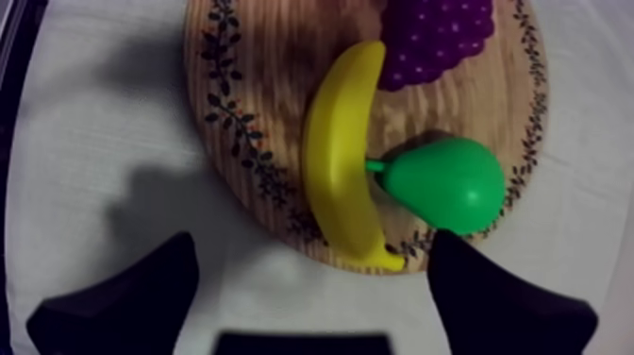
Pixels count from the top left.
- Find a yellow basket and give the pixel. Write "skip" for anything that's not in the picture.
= skip
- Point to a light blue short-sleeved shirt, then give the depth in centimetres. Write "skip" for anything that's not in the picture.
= skip
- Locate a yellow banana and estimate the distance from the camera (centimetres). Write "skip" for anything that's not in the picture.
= x=340, y=160, 19 cm
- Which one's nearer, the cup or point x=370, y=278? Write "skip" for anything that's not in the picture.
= skip
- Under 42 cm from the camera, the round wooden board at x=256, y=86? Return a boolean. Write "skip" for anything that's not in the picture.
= True
